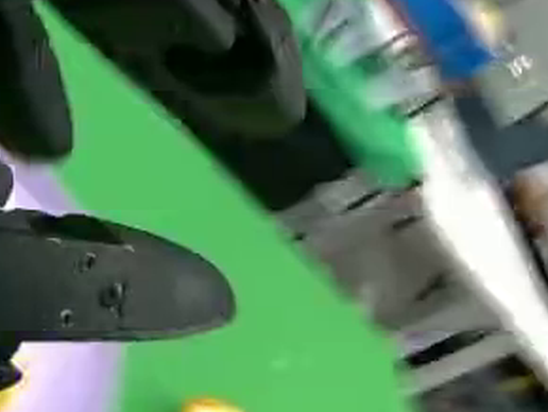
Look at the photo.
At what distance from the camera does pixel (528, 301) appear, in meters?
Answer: Around 1.555m.
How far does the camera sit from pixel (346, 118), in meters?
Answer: Around 1.065m.
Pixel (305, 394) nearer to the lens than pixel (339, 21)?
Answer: Yes.
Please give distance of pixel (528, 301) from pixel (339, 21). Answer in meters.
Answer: Around 0.758m.
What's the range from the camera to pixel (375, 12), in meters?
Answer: Around 1.121m.
